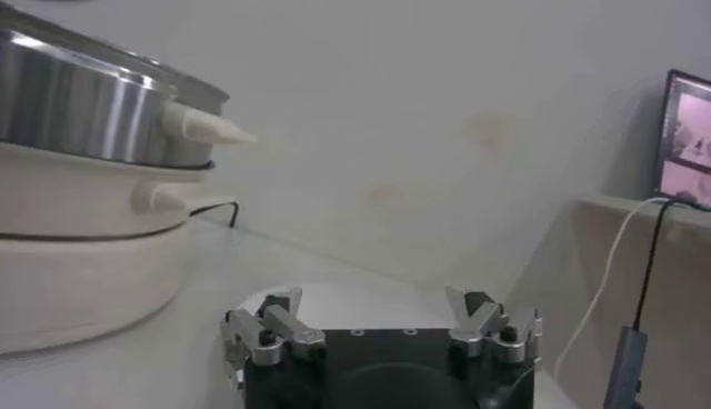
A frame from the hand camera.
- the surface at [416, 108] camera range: 67.4 centimeters
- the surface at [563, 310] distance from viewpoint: 72.0 centimeters
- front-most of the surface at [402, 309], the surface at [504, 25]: the surface at [402, 309]
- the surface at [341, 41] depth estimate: 66.0 centimeters
